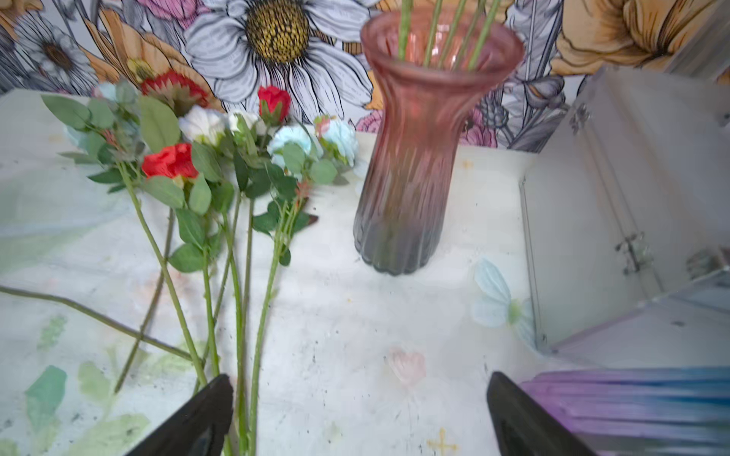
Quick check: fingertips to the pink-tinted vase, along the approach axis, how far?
about 10.1 cm
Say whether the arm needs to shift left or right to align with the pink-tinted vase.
right
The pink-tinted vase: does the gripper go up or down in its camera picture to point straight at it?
up
